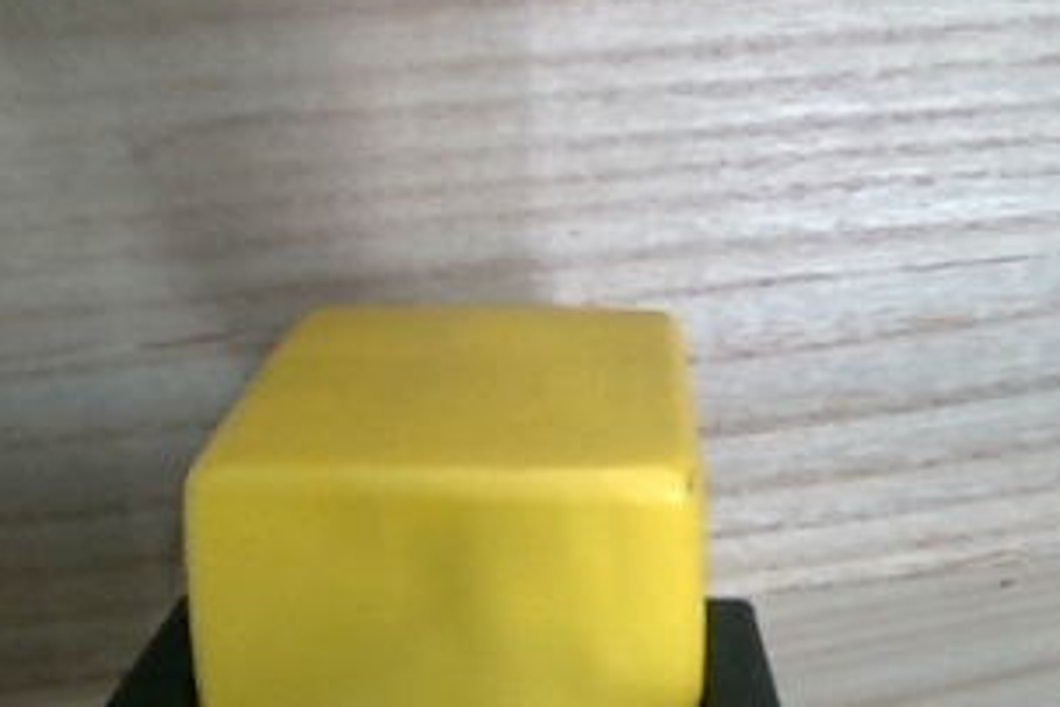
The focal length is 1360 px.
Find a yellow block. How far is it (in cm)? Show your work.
Pixel: (449, 551)
Edges: (190, 612), (701, 612)
Span in pixels = 701 - 190 = 511 px
Real span ~ 4.9 cm
Depth = focal length * real span / span in pixels = 1360 * 4.9 / 511 = 13.0 cm
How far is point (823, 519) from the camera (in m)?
0.226
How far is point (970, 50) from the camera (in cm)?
21.1
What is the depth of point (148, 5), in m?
0.197
